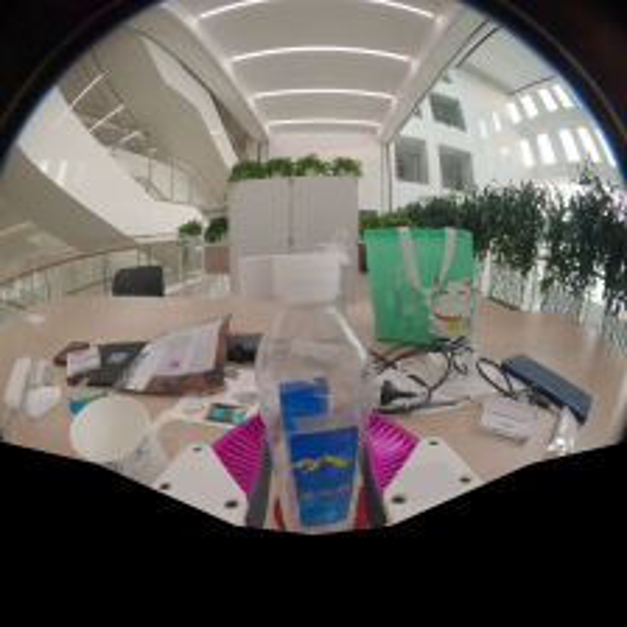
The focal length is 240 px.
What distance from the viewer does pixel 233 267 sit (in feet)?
9.425

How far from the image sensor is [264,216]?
2.685 m

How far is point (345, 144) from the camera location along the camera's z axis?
19.149 ft

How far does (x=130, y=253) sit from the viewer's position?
133.67 inches

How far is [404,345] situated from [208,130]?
19.623ft

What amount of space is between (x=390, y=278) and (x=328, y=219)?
2387 mm

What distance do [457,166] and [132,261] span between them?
25.766 feet

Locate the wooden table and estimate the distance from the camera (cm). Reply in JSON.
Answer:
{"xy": [219, 306], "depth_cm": 82.5}

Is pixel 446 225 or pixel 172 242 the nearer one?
pixel 446 225

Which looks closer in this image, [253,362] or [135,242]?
[253,362]

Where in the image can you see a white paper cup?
[116, 438]

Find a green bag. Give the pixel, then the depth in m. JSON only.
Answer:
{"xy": [418, 284], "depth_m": 0.480}

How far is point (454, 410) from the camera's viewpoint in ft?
0.957

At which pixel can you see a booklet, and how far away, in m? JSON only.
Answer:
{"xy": [174, 354], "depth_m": 0.410}

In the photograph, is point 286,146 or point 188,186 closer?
point 188,186

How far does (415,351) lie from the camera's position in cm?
42.9

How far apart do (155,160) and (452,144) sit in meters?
7.184

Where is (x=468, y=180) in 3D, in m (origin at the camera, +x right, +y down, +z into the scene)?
(4.078, -3.489, 4.777)

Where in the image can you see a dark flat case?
(547,387)

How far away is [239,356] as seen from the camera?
1.442 feet

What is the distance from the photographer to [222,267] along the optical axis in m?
3.066

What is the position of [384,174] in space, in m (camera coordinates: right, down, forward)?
(1.914, -3.763, 5.755)

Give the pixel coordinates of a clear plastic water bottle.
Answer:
(317, 421)
